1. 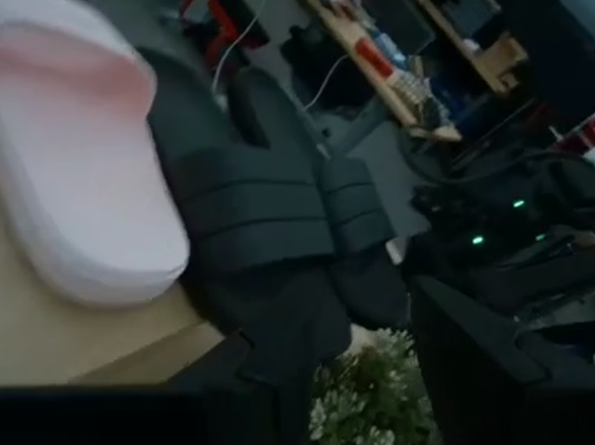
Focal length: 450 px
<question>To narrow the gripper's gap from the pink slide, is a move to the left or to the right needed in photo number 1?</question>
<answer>left</answer>
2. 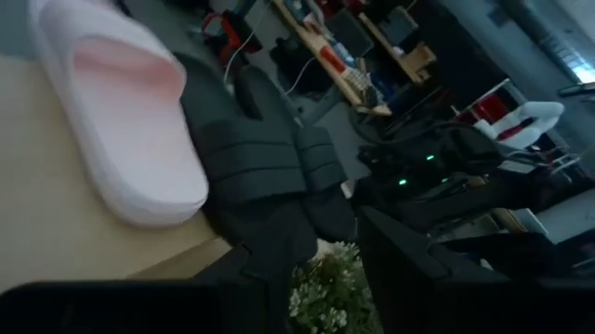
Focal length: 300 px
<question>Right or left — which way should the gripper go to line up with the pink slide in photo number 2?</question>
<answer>left</answer>
